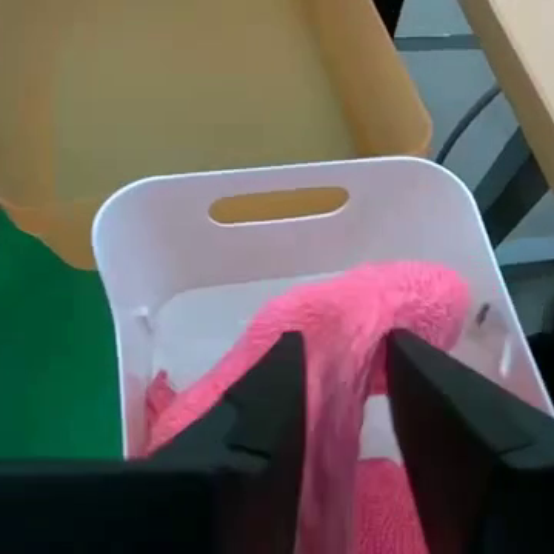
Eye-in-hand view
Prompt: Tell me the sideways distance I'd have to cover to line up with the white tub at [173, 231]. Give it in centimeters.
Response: 5.8 left

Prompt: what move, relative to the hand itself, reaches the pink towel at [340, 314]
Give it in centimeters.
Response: 0.1 right; 0.6 up; 0.9 forward

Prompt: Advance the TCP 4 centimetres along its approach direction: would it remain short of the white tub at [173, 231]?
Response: yep

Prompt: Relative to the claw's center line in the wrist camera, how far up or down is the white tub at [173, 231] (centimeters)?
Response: 0.1 up

